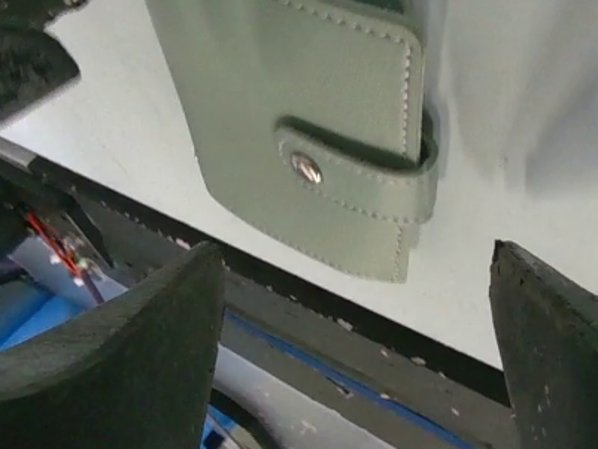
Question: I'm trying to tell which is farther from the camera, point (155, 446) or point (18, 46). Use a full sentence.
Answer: Comparing point (18, 46) and point (155, 446), the more distant object is point (18, 46).

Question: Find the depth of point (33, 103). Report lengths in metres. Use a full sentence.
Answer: Looking through the camera, point (33, 103) is about 0.142 meters away.

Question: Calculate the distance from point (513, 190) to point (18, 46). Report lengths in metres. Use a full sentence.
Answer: The segment joining point (513, 190) and point (18, 46) has a length of 0.112 meters.

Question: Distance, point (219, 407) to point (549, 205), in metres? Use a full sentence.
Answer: Point (219, 407) and point (549, 205) sit about 0.476 meters from each other.

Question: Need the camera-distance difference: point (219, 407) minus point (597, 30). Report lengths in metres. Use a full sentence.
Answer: In this image, point (219, 407) is behind point (597, 30) by roughly 0.471 meters.

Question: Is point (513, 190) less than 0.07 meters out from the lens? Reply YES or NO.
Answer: NO

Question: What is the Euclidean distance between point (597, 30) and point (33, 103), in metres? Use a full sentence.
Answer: The 3D distance between point (597, 30) and point (33, 103) comes to 0.114 meters.

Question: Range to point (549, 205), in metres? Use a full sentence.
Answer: The depth of point (549, 205) is 0.141 meters.

